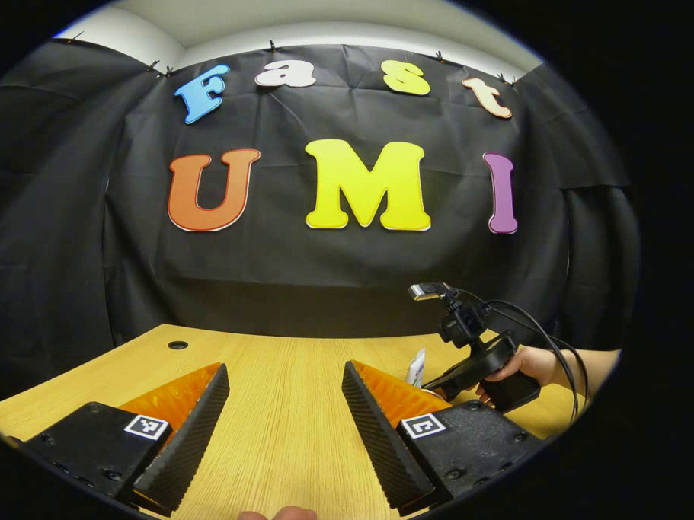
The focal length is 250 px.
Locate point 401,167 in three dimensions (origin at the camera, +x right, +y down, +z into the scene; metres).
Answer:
(0.174, -0.304, 0.660)

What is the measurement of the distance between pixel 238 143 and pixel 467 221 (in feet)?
2.425

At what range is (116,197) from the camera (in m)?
0.443

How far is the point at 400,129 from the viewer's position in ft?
2.190

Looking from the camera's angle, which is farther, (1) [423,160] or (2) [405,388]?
(1) [423,160]

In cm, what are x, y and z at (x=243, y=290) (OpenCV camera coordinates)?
(-26.9, 9.2, 59.1)

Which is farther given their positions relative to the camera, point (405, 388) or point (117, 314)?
point (117, 314)

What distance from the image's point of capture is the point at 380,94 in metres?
0.665

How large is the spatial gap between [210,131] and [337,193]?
478mm

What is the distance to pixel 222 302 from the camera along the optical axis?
0.581m

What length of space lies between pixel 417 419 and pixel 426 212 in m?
0.670

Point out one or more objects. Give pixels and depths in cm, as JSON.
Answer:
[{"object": "desk", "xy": [276, 414], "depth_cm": 28.9}]

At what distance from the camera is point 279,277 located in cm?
60.8

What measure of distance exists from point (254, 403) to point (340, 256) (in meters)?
0.443

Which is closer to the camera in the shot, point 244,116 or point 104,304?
point 104,304

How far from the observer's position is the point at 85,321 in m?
0.332

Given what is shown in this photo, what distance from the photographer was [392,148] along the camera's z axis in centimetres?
65.7

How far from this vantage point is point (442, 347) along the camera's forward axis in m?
0.577
